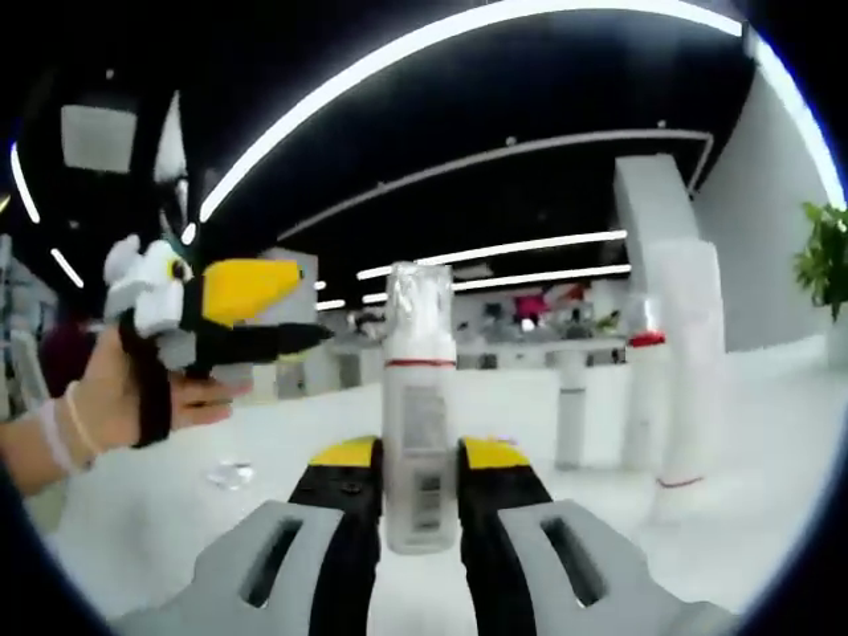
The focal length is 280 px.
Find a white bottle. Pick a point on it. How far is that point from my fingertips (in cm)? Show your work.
Where the fingertips would meet: pixel (444, 430), depth ≈ 12.8 cm
White bottle: pixel (419, 347), depth ≈ 10.0 cm
Ahead = object depth − fingertip depth = 10.0 − 12.8 = -2.8 cm
Right of the fingertips ≈ -1.2 cm
Down from the fingertips ≈ -4.4 cm
Straight-line distance = √(ahead² + right² + down²) = √((-2.8)² + (-1.2)² + (-4.4)²) = 5.4 cm
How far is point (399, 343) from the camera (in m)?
0.101
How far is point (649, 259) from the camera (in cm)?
185.7
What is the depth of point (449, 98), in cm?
184.6
